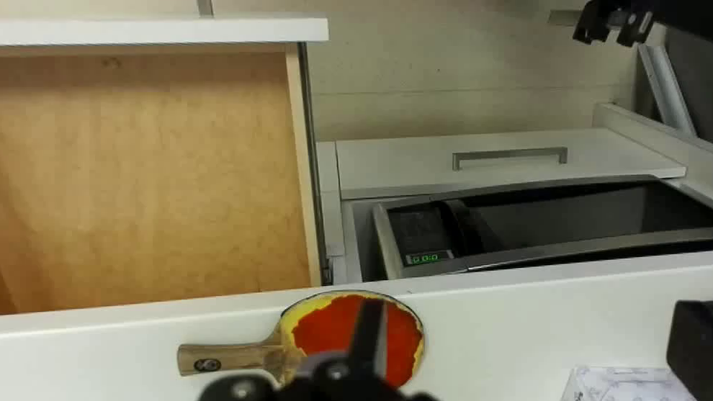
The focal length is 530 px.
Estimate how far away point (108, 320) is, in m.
0.531
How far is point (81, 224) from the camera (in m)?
0.643
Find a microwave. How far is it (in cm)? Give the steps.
Location: (553, 222)
Opposite edges: (377, 238), (712, 208)
Apparent span = sqrt((712 - 377)^2 + (238 - 208)^2) = 336 px
True span: about 55.4 cm
Depth = focal length * true span / apparent span = 530 * 55.4 / 336 = 87.4 cm
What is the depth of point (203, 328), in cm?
54.5
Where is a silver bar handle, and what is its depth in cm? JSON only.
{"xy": [534, 152], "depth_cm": 109.3}
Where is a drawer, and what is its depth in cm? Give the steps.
Location: (428, 164)
Opposite edges: (339, 170), (660, 154)
Apparent span = sqrt((660 - 339)^2 + (170 - 154)^2) = 321 px
True span: about 67.6 cm
Depth = focal length * true span / apparent span = 530 * 67.6 / 321 = 111.6 cm
